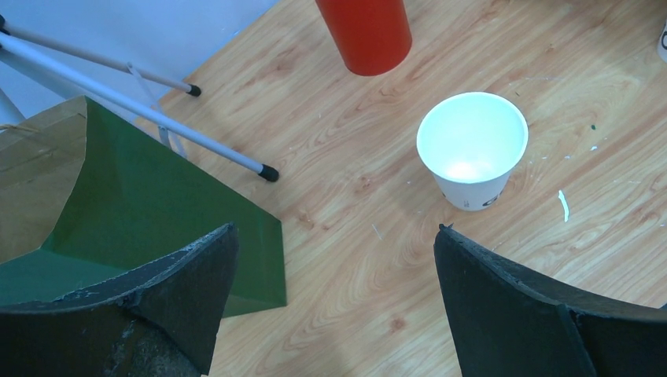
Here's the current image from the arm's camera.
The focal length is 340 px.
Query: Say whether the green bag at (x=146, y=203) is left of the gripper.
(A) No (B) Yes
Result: B
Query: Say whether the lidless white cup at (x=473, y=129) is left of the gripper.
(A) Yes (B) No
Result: B
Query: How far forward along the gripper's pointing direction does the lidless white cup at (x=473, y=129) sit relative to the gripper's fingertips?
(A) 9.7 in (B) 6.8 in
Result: B
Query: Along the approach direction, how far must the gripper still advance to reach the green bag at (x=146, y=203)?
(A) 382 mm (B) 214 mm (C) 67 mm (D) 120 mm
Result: C
